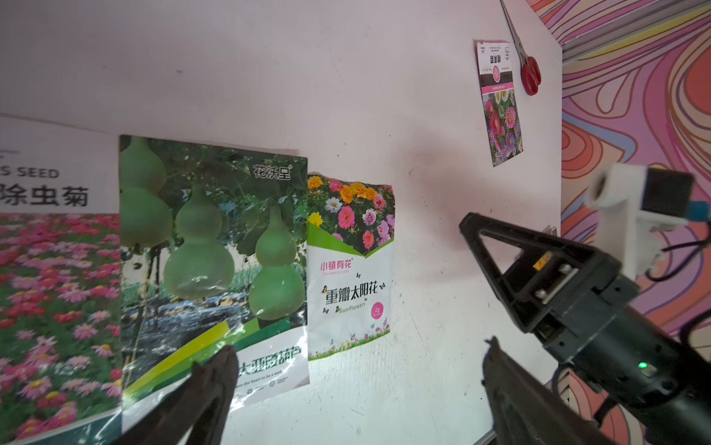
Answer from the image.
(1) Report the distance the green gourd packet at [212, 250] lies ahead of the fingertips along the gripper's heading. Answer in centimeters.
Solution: 8 centimeters
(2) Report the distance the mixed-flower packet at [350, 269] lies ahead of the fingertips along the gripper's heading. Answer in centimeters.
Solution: 13 centimeters
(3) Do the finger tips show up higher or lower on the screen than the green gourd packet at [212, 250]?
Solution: Lower
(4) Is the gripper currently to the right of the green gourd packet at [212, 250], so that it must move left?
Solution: Yes
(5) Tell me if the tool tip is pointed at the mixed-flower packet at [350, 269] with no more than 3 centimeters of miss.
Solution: No
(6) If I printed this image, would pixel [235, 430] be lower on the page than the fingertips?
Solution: Yes
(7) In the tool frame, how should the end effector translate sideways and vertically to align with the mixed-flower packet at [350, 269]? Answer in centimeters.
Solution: 1 centimeter left, 6 centimeters down
